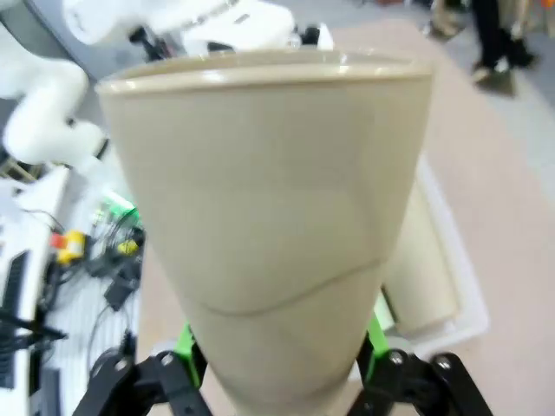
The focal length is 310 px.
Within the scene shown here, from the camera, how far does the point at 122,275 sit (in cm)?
61.7

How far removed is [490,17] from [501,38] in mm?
304

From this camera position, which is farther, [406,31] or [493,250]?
[406,31]

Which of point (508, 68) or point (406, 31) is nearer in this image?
point (406, 31)

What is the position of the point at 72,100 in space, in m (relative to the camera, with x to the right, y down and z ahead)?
(-0.434, -0.242, 0.522)

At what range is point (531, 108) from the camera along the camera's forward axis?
1.232m

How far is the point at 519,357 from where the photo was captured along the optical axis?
232mm

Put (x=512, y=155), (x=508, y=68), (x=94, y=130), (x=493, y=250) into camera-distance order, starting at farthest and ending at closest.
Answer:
(x=508, y=68), (x=94, y=130), (x=512, y=155), (x=493, y=250)

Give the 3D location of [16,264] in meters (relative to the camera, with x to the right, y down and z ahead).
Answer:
(-0.837, 0.150, 0.732)

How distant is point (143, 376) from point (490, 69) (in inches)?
79.00

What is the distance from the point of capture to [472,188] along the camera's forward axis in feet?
1.108

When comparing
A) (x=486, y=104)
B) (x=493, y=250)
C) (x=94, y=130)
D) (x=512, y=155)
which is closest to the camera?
(x=493, y=250)

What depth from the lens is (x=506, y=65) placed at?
136.0 centimetres

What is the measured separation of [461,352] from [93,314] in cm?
73.6

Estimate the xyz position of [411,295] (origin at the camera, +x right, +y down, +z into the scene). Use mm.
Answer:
(110, 66, 245)

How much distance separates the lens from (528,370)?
8.70 inches

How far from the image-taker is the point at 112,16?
21.0 cm

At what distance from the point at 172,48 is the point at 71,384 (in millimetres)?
751

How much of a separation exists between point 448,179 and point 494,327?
188 millimetres

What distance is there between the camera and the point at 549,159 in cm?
108.4

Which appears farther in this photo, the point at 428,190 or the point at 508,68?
the point at 508,68

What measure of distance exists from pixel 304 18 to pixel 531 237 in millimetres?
2716

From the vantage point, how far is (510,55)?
134.5 centimetres
